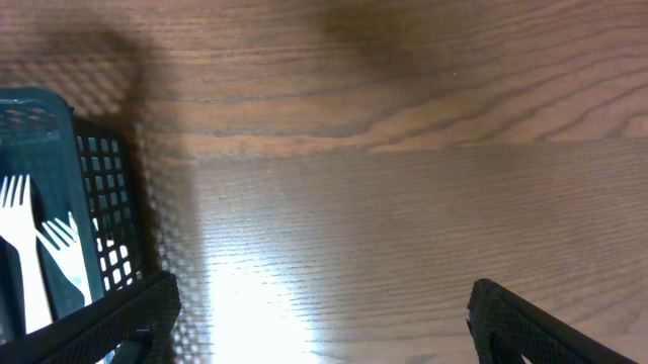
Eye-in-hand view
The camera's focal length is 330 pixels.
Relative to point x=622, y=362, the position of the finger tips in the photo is higher.
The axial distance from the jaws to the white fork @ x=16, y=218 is 136 mm.
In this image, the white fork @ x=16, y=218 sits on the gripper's left.
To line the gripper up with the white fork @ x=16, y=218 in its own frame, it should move 229 mm left and 56 mm down.
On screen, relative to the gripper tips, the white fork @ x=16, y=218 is higher.
